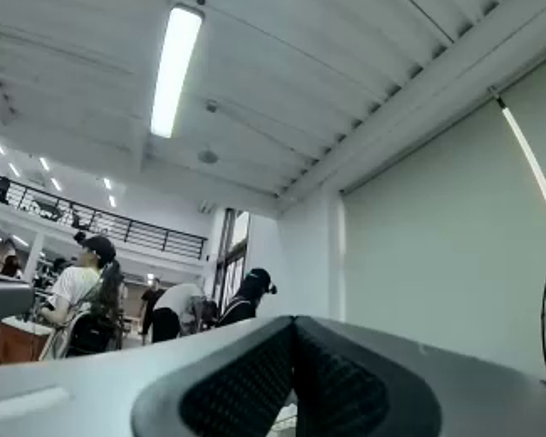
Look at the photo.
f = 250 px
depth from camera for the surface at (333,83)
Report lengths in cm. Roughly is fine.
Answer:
The camera is 179 centimeters from the surface at (333,83).
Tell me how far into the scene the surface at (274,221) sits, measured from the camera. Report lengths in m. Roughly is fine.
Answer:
I'd say 3.76 meters.
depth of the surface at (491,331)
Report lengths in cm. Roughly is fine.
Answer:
It's about 108 centimeters away.
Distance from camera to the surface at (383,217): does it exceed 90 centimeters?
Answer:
Yes.
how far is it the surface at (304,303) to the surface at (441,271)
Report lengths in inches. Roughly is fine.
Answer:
Roughly 56 inches.
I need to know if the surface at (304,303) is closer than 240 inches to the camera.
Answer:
Yes.
